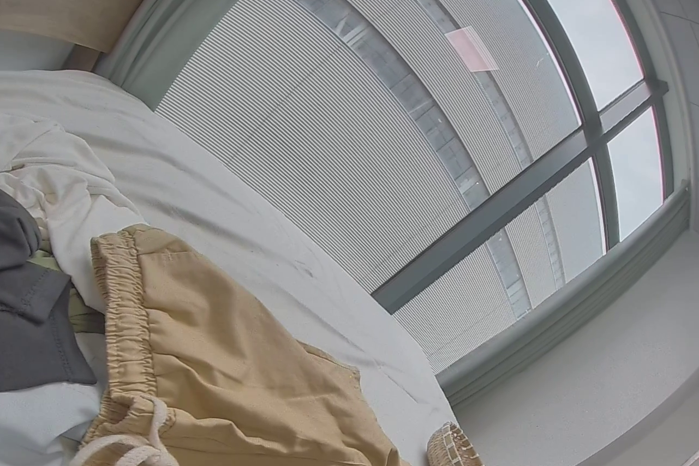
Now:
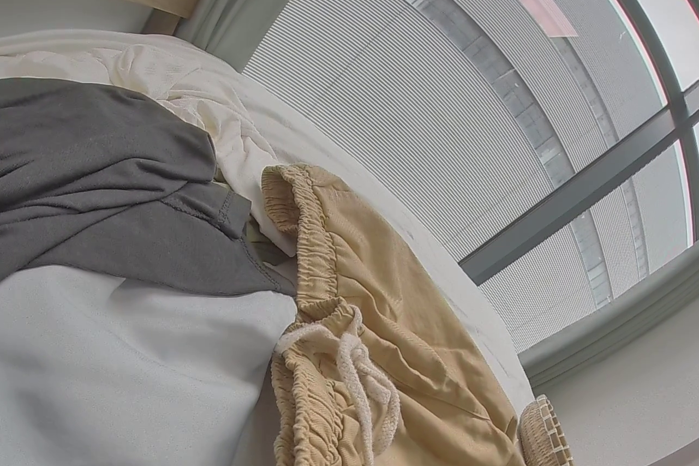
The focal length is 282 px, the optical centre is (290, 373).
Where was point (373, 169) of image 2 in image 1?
[284, 206]
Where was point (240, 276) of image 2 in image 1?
[34, 368]
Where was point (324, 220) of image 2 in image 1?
[142, 296]
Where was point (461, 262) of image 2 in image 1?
[375, 291]
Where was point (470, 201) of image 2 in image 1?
[381, 233]
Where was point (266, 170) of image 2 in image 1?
[92, 241]
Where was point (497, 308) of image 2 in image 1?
[414, 333]
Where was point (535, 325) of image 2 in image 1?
[452, 345]
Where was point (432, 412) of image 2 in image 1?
out of view
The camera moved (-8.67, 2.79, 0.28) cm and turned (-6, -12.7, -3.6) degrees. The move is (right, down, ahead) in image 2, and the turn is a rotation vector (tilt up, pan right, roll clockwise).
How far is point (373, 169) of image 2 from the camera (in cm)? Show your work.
Match in image 1: (284, 206)
Lens distortion: too large to triangulate
Depth ≈ 97.6 cm
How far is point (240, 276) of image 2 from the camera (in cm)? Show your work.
Match in image 1: (34, 368)
Lens distortion: too large to triangulate
Depth ≈ 14.7 cm
